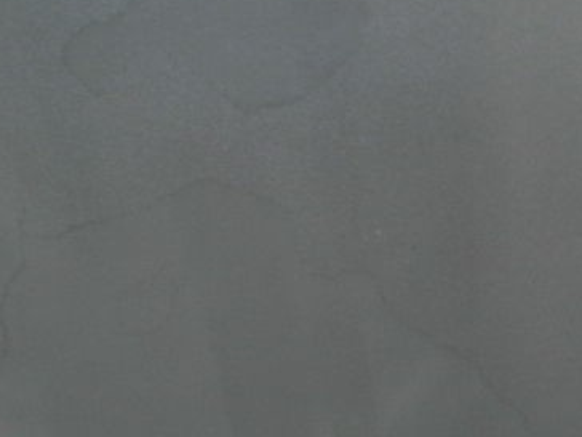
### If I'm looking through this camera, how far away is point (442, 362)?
19.4 centimetres.

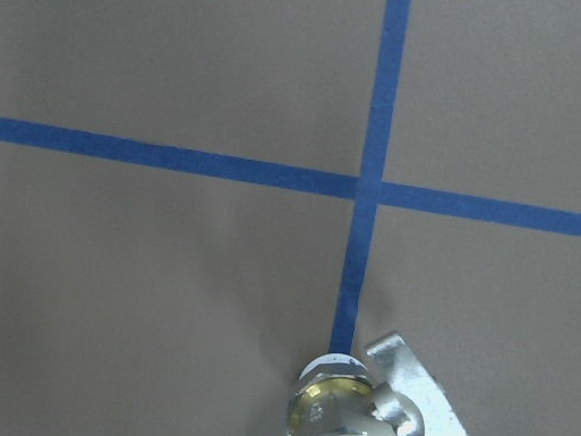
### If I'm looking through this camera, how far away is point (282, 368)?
23.3 centimetres.

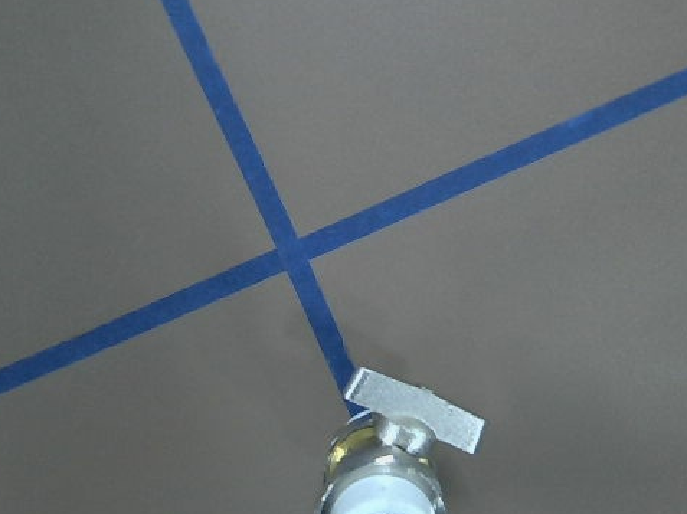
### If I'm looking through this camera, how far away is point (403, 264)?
27.0 centimetres.

